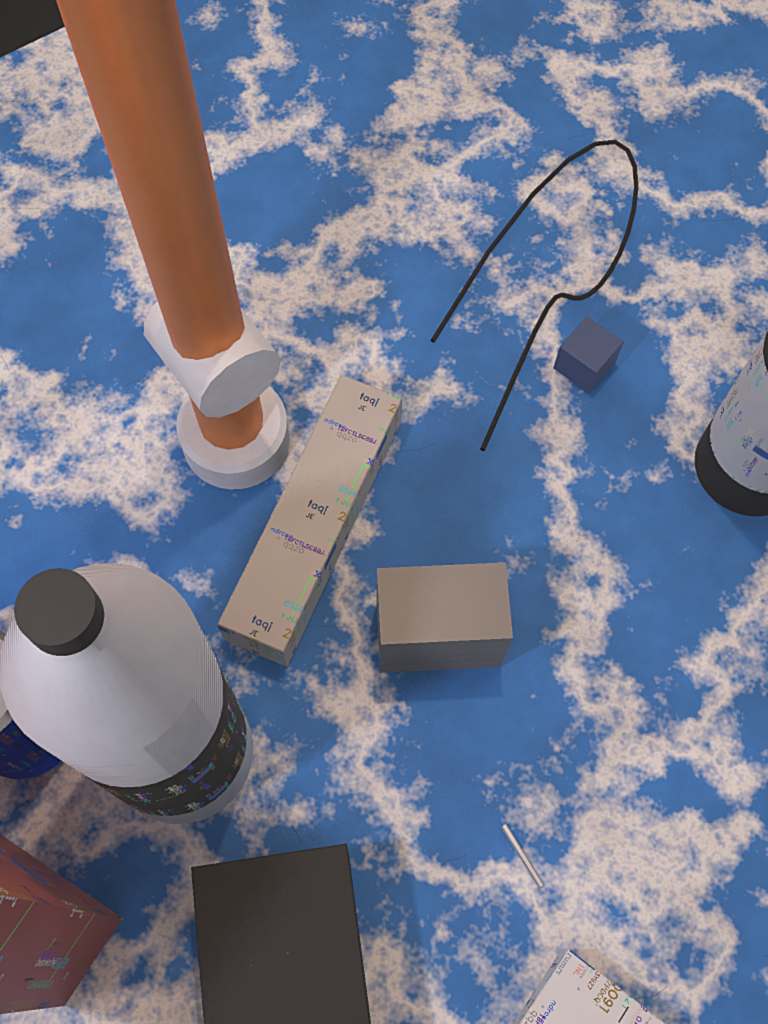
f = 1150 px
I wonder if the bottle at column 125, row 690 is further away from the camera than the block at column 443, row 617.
no

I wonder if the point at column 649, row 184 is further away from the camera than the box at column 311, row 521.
yes

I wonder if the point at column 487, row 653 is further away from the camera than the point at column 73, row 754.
yes

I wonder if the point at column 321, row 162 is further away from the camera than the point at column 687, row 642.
yes

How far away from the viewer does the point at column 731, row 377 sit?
32.2 inches

